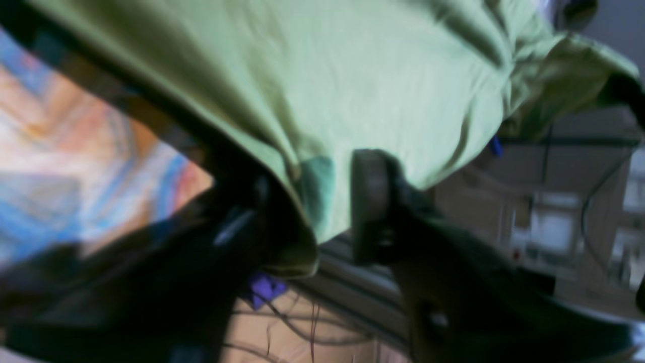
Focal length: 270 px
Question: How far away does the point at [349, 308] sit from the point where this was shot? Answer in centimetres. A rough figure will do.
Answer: 25 cm

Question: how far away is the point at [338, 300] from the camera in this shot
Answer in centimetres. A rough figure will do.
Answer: 25 cm

